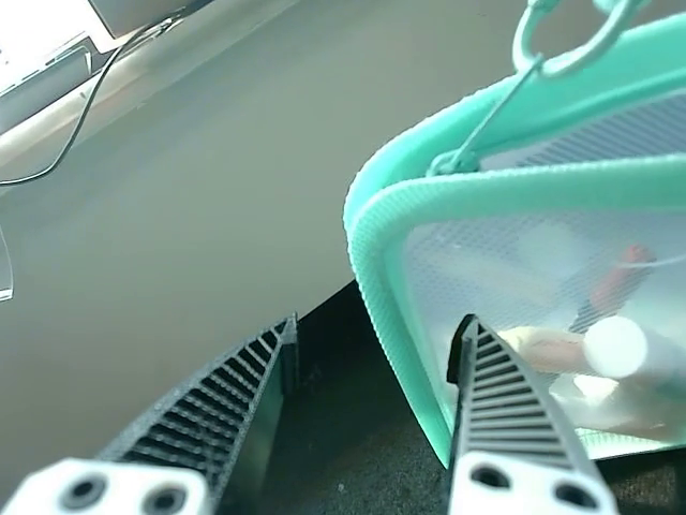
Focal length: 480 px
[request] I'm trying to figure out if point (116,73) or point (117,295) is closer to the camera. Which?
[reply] point (116,73)
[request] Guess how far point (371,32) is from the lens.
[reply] 408 mm
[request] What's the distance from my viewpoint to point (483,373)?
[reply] 106 mm
